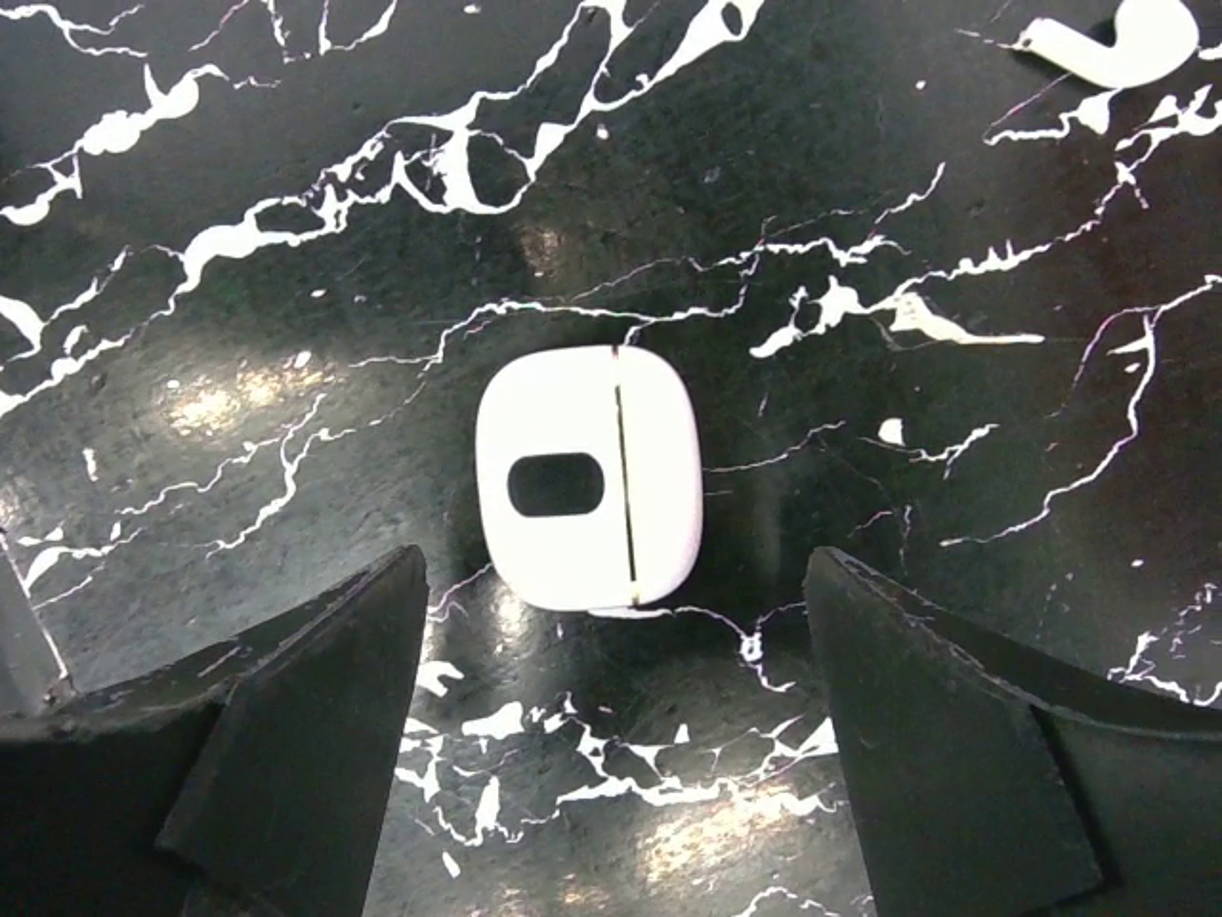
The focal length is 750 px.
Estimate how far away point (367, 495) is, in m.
0.169
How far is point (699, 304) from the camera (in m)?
0.166
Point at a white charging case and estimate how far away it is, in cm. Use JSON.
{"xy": [613, 405], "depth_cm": 14.5}
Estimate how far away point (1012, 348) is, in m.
0.166
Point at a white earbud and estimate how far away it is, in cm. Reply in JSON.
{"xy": [1104, 65], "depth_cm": 16.1}
